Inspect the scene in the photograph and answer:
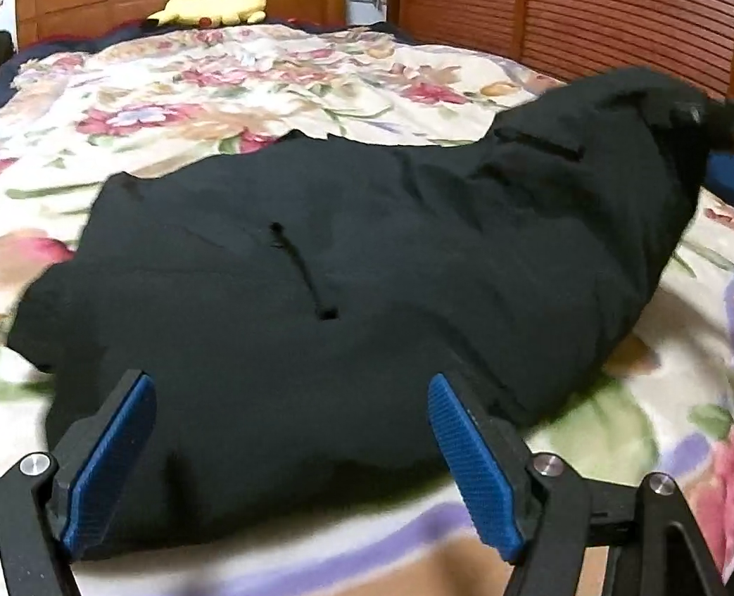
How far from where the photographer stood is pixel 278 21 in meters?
1.385

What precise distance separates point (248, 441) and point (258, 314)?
2.51 inches

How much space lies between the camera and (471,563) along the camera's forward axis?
0.446ft

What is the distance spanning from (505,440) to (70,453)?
3.51 inches

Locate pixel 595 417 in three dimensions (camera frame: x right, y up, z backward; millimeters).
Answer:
(121, -63, -201)

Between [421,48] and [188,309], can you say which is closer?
[188,309]

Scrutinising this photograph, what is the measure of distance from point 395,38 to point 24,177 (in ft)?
4.329

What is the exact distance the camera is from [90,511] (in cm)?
6.2

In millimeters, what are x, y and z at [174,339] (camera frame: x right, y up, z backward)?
(-77, -18, -165)

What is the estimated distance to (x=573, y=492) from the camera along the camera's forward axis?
71mm

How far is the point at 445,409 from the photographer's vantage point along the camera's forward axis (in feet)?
0.354

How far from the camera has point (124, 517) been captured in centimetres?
11.1

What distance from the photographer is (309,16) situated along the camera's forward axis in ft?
5.116

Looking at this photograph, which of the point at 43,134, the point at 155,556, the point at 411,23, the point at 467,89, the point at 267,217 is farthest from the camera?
the point at 411,23

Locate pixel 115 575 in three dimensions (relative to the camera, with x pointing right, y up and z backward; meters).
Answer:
(-0.085, -0.104, -0.115)

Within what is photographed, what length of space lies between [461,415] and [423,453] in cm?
6.7

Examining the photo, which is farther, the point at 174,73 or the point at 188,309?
the point at 174,73

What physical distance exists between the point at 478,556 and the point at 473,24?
1422 millimetres

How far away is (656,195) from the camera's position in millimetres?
206

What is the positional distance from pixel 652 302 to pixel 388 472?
10.43 inches

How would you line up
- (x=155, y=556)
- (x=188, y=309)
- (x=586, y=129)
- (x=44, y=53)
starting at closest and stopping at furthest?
1. (x=155, y=556)
2. (x=188, y=309)
3. (x=586, y=129)
4. (x=44, y=53)

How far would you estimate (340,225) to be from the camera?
27.4 centimetres

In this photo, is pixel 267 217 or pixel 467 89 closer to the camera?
pixel 267 217
